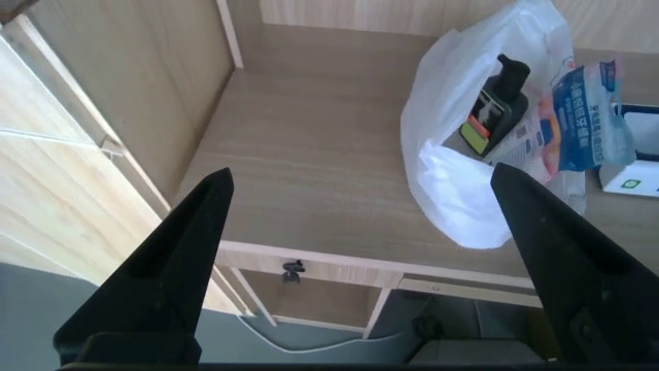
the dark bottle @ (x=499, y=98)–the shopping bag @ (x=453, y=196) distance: 15.9 cm
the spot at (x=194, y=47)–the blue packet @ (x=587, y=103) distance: 47.4 cm
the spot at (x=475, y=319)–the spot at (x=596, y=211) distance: 68.2 cm
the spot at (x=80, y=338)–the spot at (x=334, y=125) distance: 46.1 cm
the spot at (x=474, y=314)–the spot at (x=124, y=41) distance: 106.8 cm
